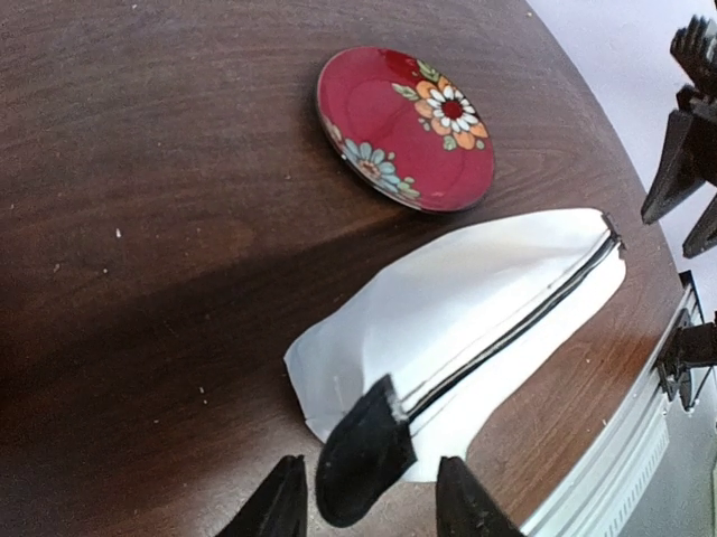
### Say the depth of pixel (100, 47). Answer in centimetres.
18.5

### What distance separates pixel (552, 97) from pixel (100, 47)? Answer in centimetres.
52.9

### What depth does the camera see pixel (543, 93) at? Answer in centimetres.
43.7

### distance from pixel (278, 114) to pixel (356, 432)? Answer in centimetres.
21.7

